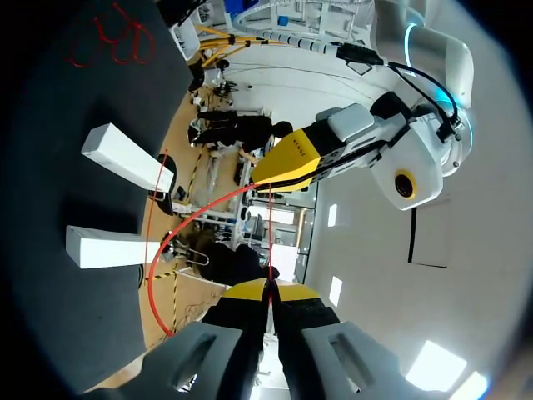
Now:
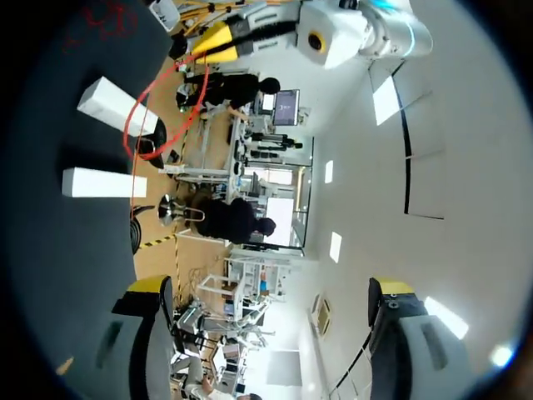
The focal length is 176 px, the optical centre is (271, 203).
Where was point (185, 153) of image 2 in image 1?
[192, 190]
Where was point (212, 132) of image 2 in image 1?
[220, 169]
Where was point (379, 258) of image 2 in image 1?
[380, 305]
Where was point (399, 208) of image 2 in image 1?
[402, 257]
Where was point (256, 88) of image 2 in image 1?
[270, 133]
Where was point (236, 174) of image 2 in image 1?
[243, 219]
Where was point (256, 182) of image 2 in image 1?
[260, 224]
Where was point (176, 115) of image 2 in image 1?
[187, 150]
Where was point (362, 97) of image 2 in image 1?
hidden
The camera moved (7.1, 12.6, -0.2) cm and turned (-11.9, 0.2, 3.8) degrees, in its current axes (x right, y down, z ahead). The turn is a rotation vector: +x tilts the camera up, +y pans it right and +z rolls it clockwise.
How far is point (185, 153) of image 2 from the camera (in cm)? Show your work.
Same point in image 1: (192, 190)
Lens distortion: too large to triangulate
Estimated depth ≈ 208.7 cm
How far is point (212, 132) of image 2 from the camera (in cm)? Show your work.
Same point in image 1: (220, 169)
Lens distortion: too large to triangulate
Estimated depth ≈ 294.4 cm
